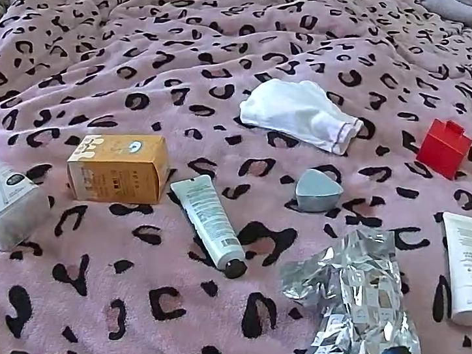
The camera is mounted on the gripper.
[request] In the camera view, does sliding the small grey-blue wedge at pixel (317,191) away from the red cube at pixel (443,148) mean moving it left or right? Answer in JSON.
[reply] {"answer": "left"}
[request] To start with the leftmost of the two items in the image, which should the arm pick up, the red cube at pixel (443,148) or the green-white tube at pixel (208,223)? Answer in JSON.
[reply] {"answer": "the green-white tube"}
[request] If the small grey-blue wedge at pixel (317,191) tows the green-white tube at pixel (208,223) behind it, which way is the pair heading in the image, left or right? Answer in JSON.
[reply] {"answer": "right"}
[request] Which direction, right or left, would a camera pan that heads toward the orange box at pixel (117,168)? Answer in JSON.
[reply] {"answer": "left"}
